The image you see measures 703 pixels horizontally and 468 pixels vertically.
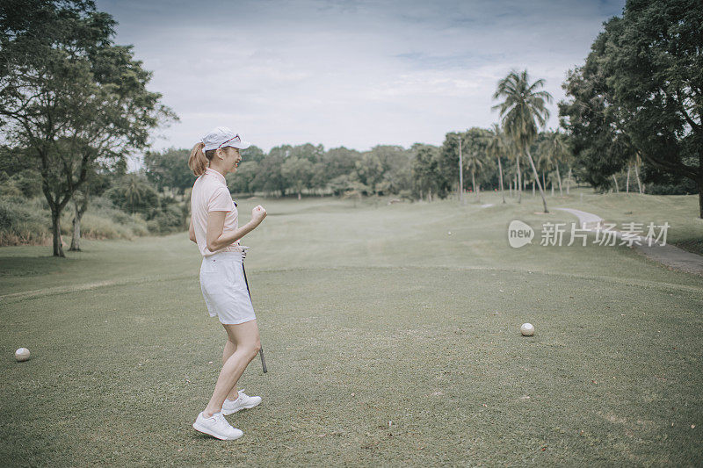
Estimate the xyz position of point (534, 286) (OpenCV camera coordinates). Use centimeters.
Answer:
(433, 124, 956)

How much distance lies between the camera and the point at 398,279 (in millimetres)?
11281

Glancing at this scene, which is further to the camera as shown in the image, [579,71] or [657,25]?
[579,71]

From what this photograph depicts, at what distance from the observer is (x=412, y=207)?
61.8 metres

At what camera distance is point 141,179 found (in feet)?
188

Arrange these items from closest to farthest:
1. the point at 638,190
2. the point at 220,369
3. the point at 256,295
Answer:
the point at 220,369 → the point at 256,295 → the point at 638,190

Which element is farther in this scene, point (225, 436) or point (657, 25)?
point (657, 25)

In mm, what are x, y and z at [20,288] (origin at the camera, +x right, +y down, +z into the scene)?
(-10116, 1666, 12383)

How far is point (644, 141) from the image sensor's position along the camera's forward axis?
50.1 feet

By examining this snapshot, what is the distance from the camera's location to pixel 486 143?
219 ft

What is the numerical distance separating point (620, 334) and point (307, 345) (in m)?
4.54

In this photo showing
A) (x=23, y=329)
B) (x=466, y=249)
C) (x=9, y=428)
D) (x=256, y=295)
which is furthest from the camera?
(x=466, y=249)

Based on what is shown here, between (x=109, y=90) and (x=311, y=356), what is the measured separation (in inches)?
803

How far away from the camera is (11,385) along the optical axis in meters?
4.67

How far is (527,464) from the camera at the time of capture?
308cm

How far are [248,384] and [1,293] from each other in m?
11.0

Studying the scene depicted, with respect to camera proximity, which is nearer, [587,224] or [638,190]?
[587,224]

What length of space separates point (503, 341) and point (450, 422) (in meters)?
2.46

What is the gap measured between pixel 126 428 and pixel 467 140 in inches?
2725

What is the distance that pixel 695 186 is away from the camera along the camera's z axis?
5316 centimetres

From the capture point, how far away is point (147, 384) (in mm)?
4699

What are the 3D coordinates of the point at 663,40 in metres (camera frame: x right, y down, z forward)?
(10.62, -6.57, 13.77)

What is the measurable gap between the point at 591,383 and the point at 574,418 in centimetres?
88
